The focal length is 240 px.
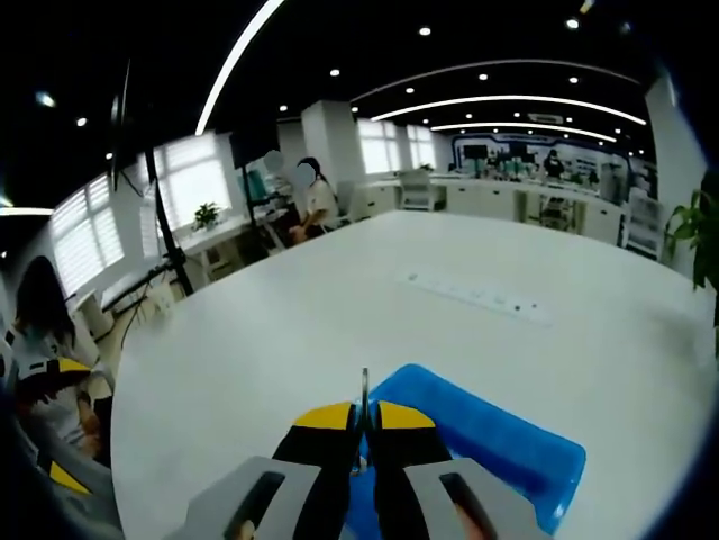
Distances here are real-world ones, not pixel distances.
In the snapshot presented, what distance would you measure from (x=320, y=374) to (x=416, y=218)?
29.95 inches

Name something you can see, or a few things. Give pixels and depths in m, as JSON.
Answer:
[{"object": "white power strip", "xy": [479, 295], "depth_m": 0.352}]

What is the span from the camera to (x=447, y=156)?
5553 millimetres

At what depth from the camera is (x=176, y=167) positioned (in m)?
2.653

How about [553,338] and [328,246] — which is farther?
[328,246]

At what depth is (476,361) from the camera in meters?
0.237

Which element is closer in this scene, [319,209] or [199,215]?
[319,209]

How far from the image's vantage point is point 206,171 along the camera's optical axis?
10.013 feet

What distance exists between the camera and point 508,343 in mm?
248

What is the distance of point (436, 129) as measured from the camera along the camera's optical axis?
5219 mm

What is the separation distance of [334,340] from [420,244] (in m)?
0.392

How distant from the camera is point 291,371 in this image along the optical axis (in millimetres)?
267

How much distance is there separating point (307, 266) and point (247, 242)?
7.208ft

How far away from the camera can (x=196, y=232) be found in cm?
249.1

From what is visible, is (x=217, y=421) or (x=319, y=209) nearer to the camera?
(x=217, y=421)

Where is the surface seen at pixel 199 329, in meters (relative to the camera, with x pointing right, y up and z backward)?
(-0.317, -0.076, -0.381)

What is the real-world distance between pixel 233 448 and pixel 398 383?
178 mm

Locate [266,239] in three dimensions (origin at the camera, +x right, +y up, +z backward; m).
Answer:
(-0.935, 0.496, -2.157)
